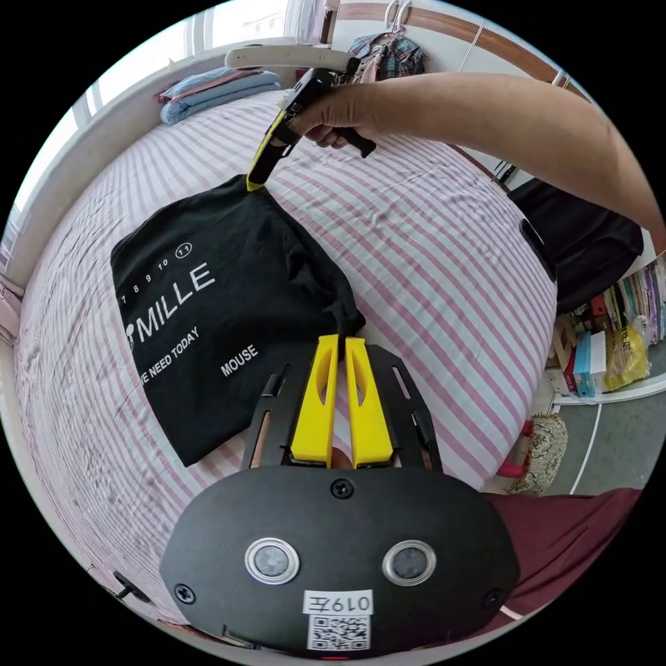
The estimated depth of the spot at pixel (214, 351) from the camera is 22 cm.
In this image, the depth of the spot at pixel (281, 223) is roughly 26 cm.
The spot at pixel (354, 196) is at a depth of 31 cm.
A straight line from the spot at pixel (214, 351) to the spot at pixel (474, 350) would be 39 cm long.
From the viewpoint of this photo, the spot at pixel (482, 400) is 26 cm away.
The depth of the spot at pixel (474, 350) is 28 cm.
The spot at pixel (427, 212) is more remote from the camera than the spot at pixel (216, 406) by 10 cm.
